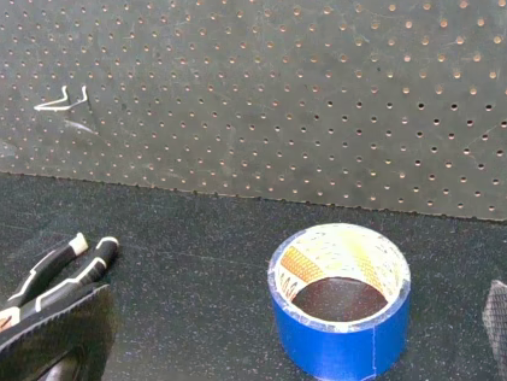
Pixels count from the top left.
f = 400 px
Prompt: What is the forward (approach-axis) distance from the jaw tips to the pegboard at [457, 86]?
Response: About 24.2 cm

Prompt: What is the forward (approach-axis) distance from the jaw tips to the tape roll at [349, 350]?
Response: About 7.5 cm

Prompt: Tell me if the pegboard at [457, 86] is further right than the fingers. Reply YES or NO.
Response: YES

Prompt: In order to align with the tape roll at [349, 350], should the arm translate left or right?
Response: Right

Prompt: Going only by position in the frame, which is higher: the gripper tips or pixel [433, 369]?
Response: The gripper tips

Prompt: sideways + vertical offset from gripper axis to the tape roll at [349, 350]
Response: 2.6 cm right, then 12.3 cm down

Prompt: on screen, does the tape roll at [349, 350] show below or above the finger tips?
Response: Below

